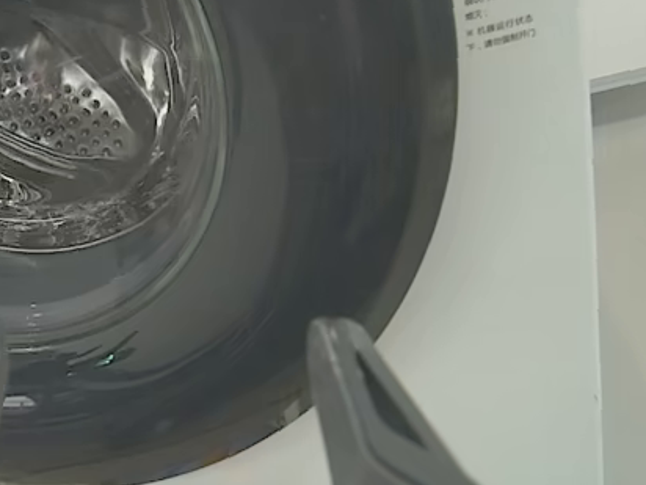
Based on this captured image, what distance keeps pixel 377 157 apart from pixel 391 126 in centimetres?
1.4

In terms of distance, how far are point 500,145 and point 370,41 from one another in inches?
3.87

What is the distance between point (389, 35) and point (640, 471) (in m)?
0.497

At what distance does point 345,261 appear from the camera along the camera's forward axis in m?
0.370

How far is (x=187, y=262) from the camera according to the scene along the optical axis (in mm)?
399

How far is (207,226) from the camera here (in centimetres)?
39.0

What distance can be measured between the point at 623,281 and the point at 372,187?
1.959 feet

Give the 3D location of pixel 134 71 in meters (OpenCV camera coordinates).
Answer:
(-0.098, -0.089, 0.406)

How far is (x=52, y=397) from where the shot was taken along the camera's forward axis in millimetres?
419

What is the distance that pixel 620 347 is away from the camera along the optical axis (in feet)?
2.615

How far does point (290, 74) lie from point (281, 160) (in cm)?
3.9

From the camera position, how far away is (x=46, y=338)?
0.426 meters

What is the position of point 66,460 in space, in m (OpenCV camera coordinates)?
(-0.147, 0.125, 0.430)

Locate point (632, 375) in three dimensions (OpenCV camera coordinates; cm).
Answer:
(26.5, 12.0, 77.0)

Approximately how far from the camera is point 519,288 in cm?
43.5

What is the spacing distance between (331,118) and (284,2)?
0.164ft

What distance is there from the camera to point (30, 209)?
1.466ft

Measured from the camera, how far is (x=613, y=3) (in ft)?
3.422
